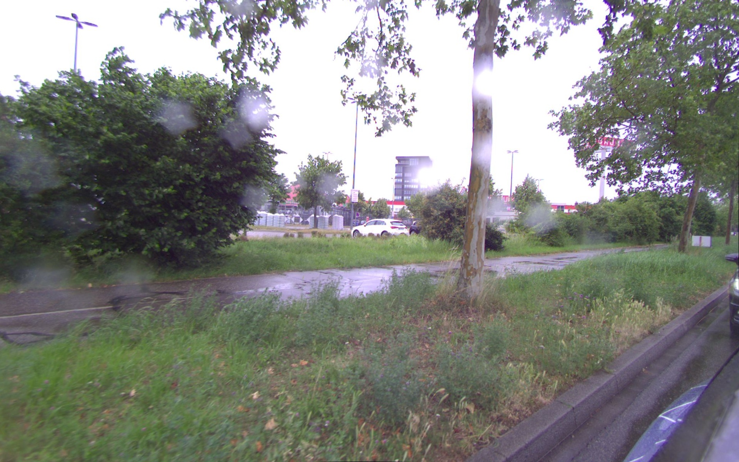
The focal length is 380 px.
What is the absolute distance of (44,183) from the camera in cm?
716

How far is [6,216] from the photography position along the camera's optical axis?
714 cm

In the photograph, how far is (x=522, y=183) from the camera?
1505 inches

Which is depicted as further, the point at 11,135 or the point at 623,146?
the point at 623,146

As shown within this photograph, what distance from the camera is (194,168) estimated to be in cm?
858

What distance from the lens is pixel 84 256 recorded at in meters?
8.93

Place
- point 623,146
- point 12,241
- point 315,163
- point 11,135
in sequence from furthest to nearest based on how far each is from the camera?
point 315,163 > point 623,146 > point 11,135 > point 12,241

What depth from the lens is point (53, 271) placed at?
8.12 metres

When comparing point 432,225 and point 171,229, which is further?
point 432,225

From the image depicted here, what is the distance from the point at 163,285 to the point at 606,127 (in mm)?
18071

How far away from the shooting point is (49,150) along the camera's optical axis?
7.73 meters

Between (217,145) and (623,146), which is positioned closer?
(217,145)

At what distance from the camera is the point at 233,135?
8.81 meters

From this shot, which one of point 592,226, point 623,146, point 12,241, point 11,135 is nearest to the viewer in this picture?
point 12,241

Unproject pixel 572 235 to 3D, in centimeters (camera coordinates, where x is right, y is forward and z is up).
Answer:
(1405, 2584, -59)

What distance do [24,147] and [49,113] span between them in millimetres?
903

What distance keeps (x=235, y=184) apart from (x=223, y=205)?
629mm

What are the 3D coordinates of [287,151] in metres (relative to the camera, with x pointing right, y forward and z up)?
(-2.00, 9.94, 1.87)

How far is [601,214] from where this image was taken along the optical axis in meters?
28.3

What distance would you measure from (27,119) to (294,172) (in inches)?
1099

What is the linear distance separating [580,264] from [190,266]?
39.0 feet

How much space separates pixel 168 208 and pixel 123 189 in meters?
1.73

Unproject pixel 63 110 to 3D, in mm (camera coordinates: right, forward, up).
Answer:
(-5924, 7523, 2193)
